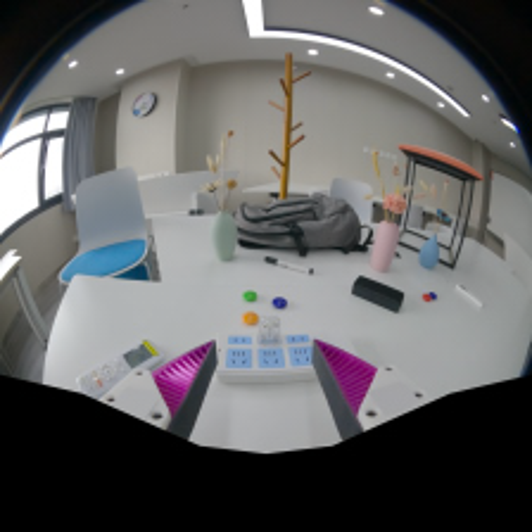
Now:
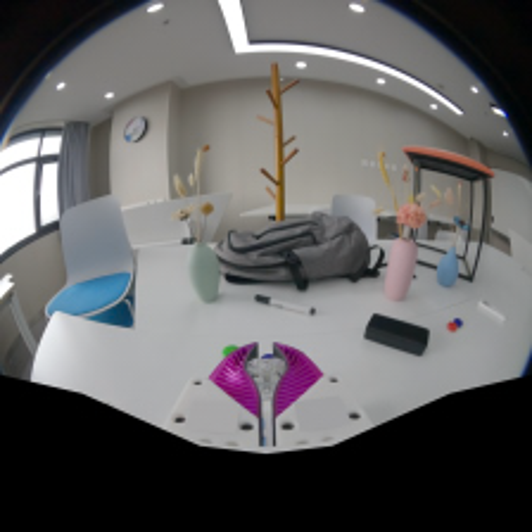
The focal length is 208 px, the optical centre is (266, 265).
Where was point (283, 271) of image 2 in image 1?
[288, 239]
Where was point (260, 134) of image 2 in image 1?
[267, 115]
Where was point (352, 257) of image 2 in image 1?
[345, 233]
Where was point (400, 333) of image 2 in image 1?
[379, 292]
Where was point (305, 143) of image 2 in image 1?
[312, 128]
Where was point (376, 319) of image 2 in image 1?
[361, 280]
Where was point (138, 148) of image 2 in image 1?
[146, 123]
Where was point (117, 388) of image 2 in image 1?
[152, 327]
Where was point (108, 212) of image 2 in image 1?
[124, 183]
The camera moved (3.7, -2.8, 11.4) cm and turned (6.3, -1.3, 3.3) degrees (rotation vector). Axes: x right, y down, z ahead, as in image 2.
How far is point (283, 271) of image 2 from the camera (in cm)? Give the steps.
In image 1: (288, 239)
Lens distortion: small
With the camera's turn undone = (288, 239) rotated by (-6.3, 1.3, -3.3) degrees = (292, 261)
Shift in y = 261 − 271 = -10 px
Pixels from centre = 261 − 265 = -4 px
Depth = (focal length × move down − pixels from centre × move ahead) ÷ shift = (208 × (-2.8) − (-4) × 11.4) ÷ (-10) = (-582.4 − (-45.6)) ÷ (-10) = -536.8 ÷ (-10) = 53.7 cm
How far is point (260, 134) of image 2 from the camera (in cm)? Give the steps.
In image 1: (267, 115)
Lens distortion: too large to triangulate
Depth ≈ 221.9 cm
